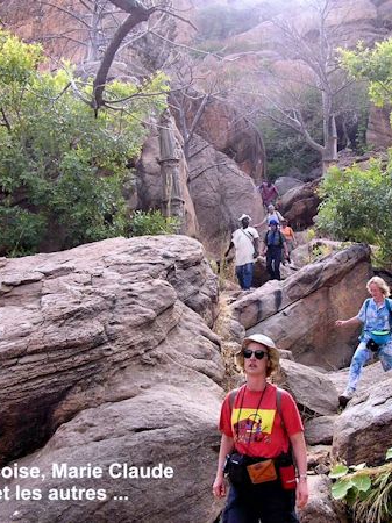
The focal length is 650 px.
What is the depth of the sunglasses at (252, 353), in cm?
407.0
